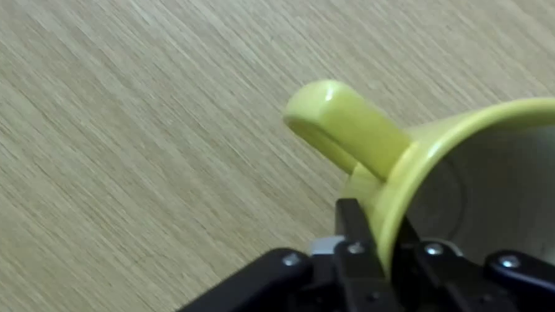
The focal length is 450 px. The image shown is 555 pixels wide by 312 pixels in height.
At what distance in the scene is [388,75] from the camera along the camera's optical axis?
231 mm

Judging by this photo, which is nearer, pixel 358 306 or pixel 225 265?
pixel 358 306

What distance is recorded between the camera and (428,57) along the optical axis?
0.230m

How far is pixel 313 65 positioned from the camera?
23.3cm

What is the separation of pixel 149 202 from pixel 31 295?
0.276ft

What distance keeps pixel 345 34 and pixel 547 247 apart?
13.6 cm

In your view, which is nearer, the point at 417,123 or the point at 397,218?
the point at 397,218

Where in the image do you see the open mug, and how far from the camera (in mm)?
(536, 199), 195 mm

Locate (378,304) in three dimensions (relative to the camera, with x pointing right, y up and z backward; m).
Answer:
(0.021, -0.031, -0.094)

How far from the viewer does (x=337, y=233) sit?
0.520 feet

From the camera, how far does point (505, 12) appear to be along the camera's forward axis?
0.743ft

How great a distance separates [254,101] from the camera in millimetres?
235

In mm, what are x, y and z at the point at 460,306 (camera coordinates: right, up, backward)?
(39, -32, -94)

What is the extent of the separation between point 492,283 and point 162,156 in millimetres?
177

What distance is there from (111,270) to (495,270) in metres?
0.197

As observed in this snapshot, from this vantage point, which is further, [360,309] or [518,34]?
[518,34]

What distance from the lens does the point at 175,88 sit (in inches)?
9.31

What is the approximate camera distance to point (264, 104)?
0.235 m
